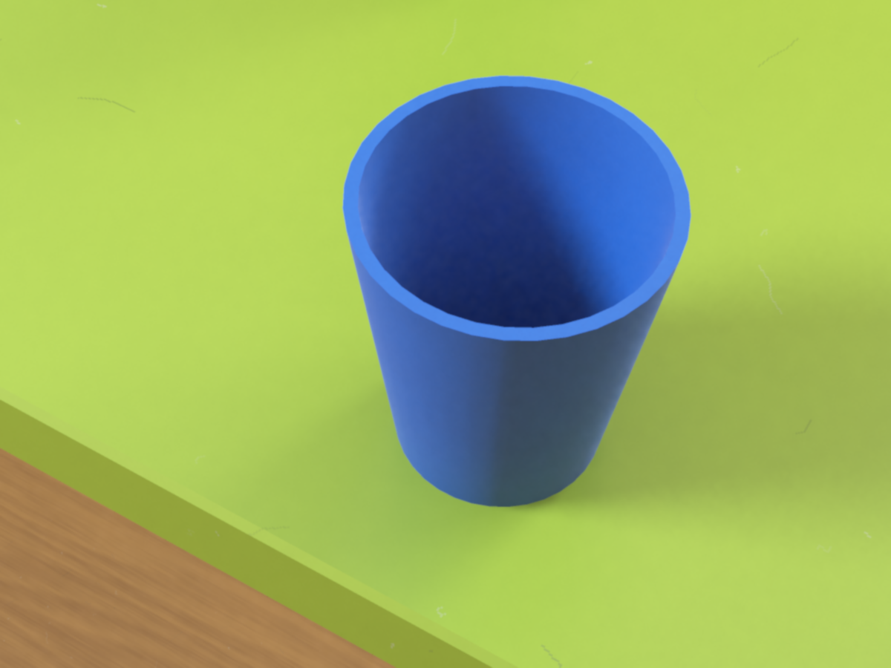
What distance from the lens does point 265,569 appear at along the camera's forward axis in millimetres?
401

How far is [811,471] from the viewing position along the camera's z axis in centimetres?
40.3

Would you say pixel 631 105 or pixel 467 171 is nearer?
pixel 467 171

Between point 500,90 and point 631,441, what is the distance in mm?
92

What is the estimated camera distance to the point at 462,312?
0.411m

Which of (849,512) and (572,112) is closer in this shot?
(572,112)

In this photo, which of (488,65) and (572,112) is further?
(488,65)

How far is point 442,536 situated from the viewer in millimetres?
390

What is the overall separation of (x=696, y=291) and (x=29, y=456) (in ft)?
0.554

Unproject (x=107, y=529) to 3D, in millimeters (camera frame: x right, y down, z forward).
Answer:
(-283, 164, 1468)

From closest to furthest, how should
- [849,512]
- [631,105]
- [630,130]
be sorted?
[630,130]
[849,512]
[631,105]

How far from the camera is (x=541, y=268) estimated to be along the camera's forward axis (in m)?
0.401

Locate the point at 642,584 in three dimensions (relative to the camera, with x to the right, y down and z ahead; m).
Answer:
(0.043, 0.055, 0.384)

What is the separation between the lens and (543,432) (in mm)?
363

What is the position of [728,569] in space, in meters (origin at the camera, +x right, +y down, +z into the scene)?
(0.062, 0.052, 0.387)

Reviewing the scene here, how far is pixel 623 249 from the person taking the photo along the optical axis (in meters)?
0.378

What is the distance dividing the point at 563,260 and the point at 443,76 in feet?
0.325

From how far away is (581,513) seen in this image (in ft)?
1.296

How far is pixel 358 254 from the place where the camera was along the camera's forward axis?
0.338m

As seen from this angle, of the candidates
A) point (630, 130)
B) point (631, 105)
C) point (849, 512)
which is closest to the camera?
point (630, 130)

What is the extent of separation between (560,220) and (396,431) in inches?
2.42

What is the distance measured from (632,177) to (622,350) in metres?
0.041

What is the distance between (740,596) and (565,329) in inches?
3.56
